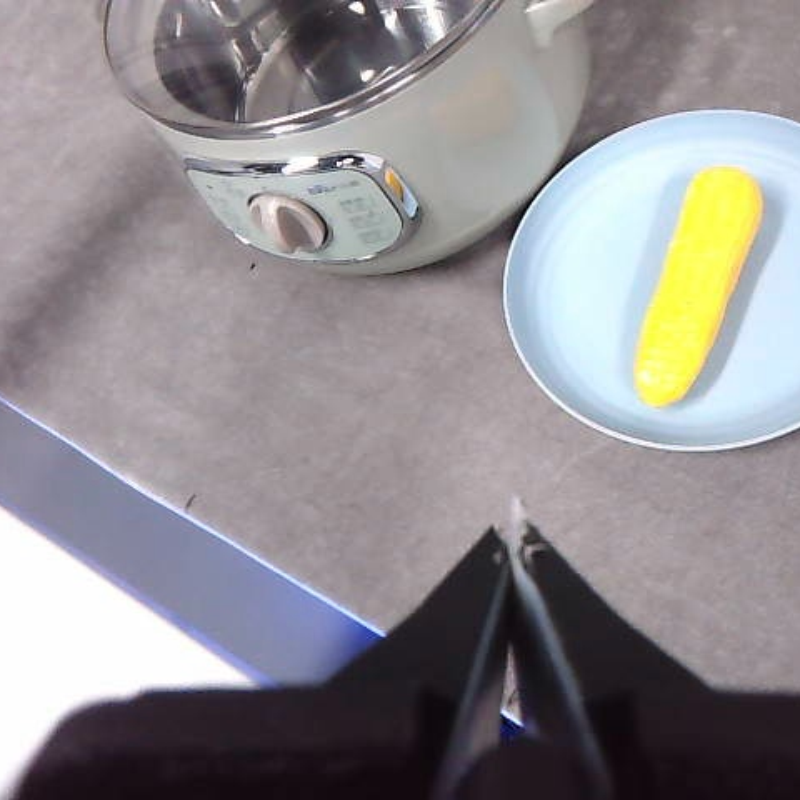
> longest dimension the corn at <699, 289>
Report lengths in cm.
That's around 12.9 centimeters.
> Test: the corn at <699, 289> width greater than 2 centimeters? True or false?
True.
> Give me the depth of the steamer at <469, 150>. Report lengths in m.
Somewhere near 0.376 meters.
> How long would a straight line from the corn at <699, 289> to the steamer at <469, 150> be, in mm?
~133 millimeters
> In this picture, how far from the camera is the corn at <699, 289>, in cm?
About 36.3 centimeters from the camera.
